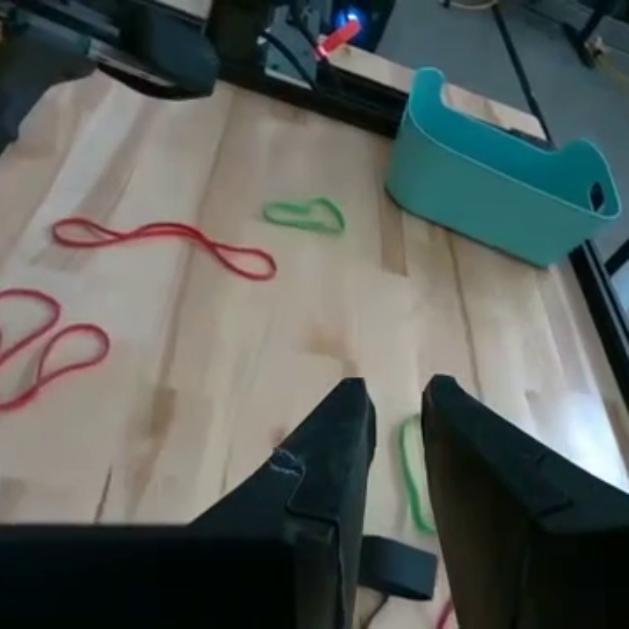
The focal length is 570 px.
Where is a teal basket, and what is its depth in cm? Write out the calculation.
Pixel: (525, 198)
Opposite edges: (401, 130), (601, 226)
Size in the image = sqrt((601 - 401)^2 + (226 - 130)^2) = 222 px
Real size ≈ 18.4 cm
Depth = focal length * real size / size in the image = 570 * 18.4 / 222 = 47.2 cm
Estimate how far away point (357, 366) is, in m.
0.371
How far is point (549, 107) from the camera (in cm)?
299.7
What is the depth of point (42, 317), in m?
0.311
